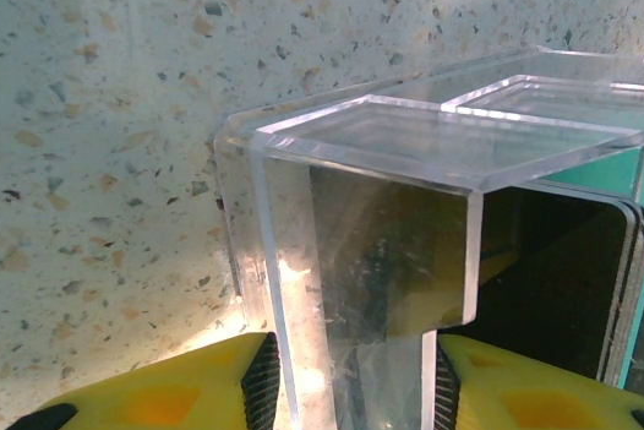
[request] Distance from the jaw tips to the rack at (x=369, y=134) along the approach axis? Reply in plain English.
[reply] 1.5 centimetres ahead.
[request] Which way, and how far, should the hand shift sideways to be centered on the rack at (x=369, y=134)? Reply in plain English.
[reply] 0.3 centimetres to the right, roughly.
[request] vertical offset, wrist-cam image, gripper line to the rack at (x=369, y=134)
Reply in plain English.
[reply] Jog 4.1 centimetres up.
